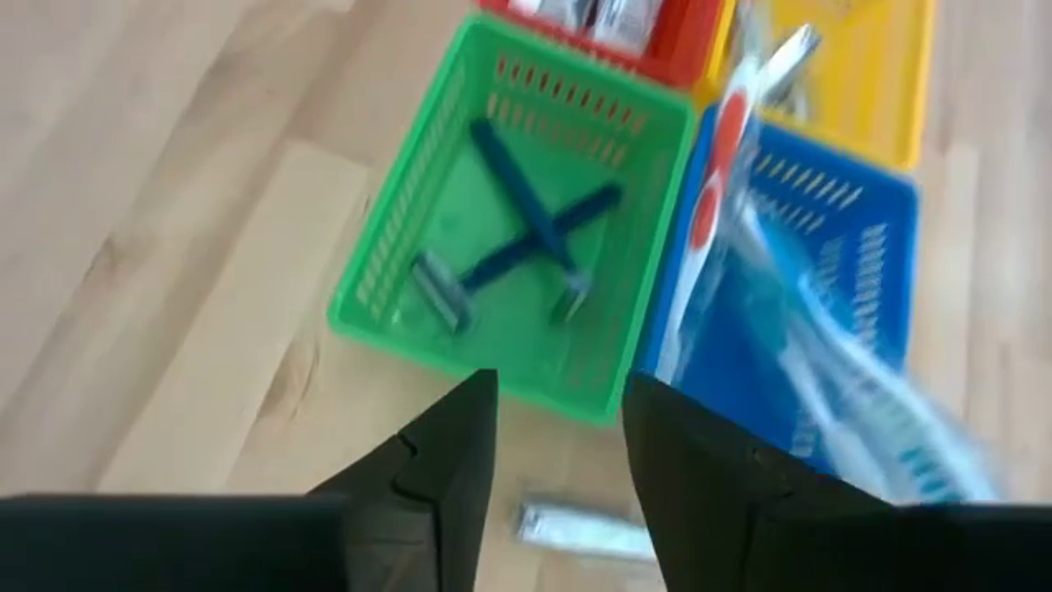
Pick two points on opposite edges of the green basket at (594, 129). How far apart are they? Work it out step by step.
Physical size ≈ 11.1 cm
Opposite edges: (393, 167), (656, 263)
Apparent size = √((656 − 393)² + (263 − 167)²) = 280 px
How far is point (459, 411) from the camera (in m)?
0.083
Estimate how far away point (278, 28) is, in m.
0.274
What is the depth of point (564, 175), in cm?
28.0
